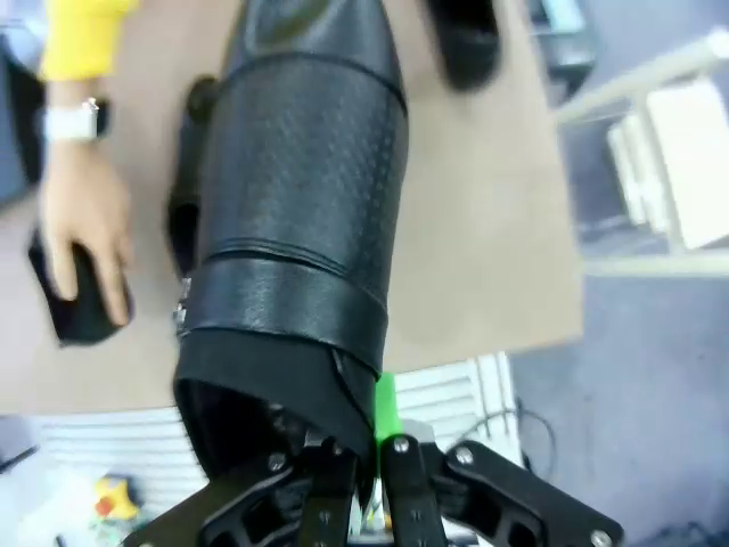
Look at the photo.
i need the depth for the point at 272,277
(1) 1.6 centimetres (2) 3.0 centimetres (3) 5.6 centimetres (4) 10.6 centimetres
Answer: 4
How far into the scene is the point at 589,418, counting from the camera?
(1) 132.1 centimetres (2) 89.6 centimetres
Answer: 1
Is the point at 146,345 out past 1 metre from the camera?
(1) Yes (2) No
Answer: 2
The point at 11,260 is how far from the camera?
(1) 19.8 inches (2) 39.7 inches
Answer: 1
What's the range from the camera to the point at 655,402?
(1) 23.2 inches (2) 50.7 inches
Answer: 2
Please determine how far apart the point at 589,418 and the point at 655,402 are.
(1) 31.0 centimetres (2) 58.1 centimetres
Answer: 1
